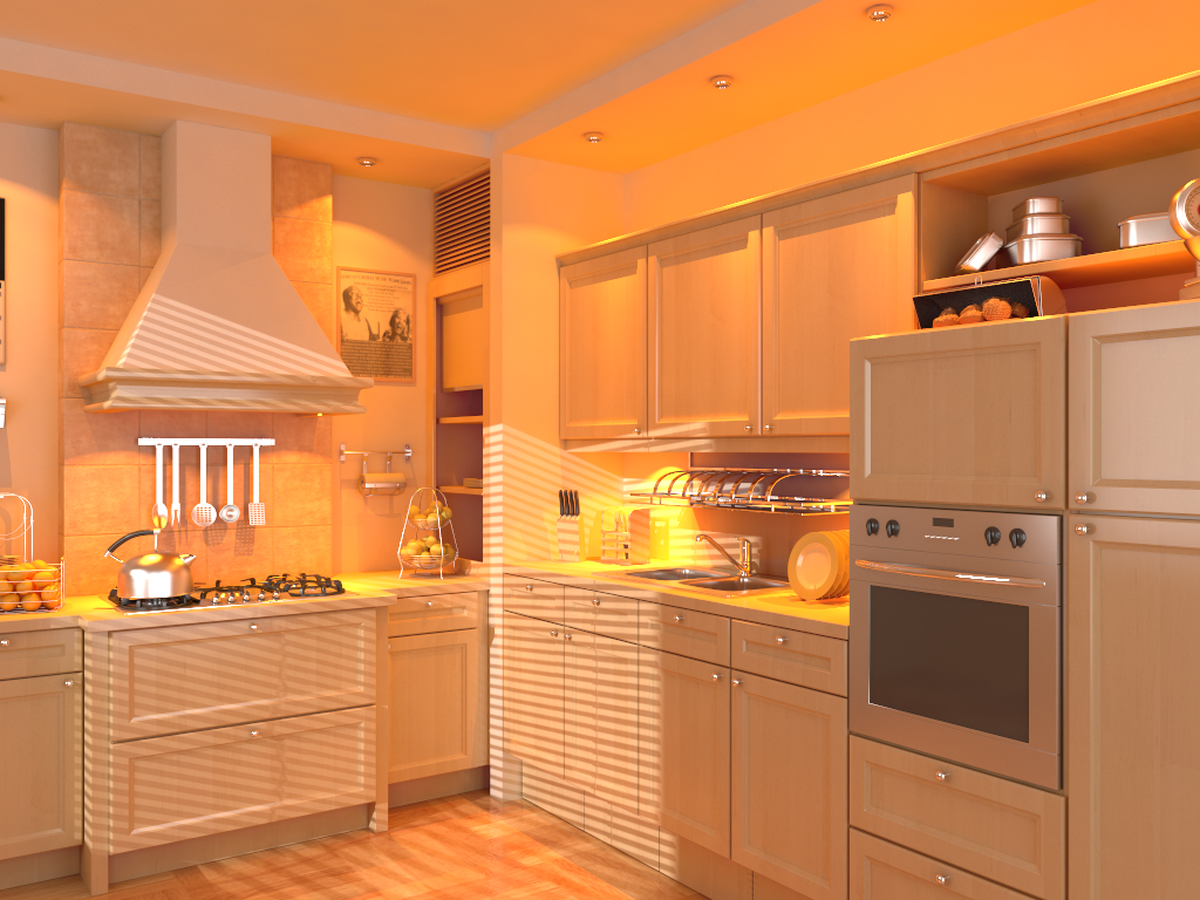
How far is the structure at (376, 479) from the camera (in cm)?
454.1
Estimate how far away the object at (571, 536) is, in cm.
422.5
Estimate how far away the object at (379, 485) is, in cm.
453.1
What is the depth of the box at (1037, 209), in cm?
275.3
